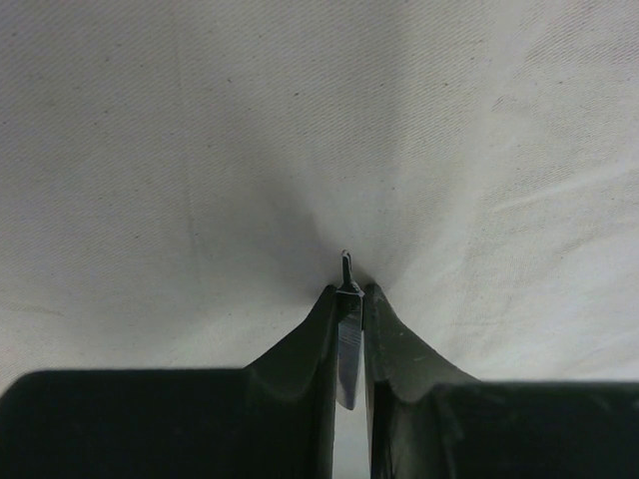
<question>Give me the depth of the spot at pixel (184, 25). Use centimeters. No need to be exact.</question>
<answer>8 cm</answer>
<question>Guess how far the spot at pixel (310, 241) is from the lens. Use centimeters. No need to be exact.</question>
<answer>13 cm</answer>
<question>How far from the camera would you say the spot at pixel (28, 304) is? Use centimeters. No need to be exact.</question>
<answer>13 cm</answer>
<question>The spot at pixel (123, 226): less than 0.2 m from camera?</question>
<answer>Yep</answer>
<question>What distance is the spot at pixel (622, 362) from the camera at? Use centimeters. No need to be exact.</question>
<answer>23 cm</answer>
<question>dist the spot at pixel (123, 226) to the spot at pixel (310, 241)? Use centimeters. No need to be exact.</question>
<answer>5 cm</answer>
